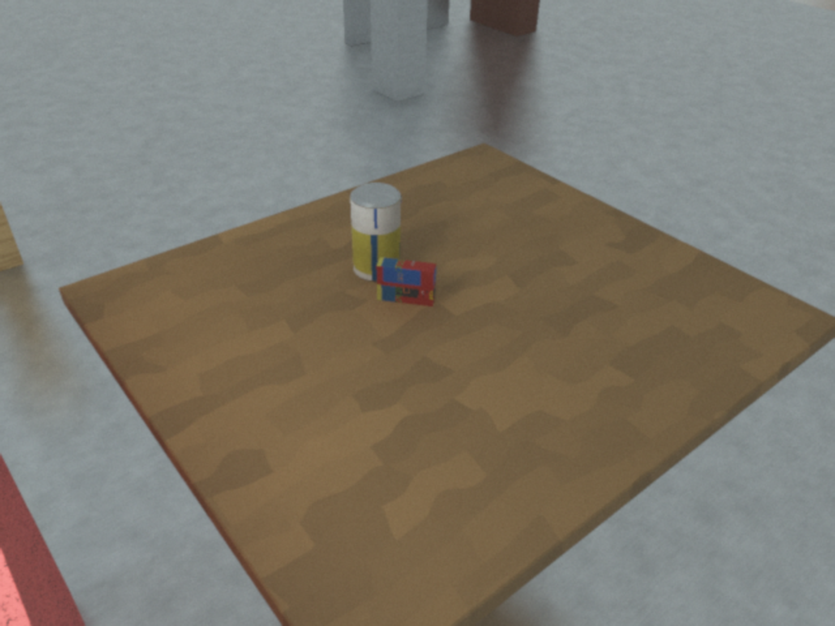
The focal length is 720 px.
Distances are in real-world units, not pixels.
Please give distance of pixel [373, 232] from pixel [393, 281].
6.8 cm.
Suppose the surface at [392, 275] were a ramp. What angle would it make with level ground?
90°.
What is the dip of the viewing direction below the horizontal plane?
38°.
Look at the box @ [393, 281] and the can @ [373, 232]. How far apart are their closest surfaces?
1.9 cm.
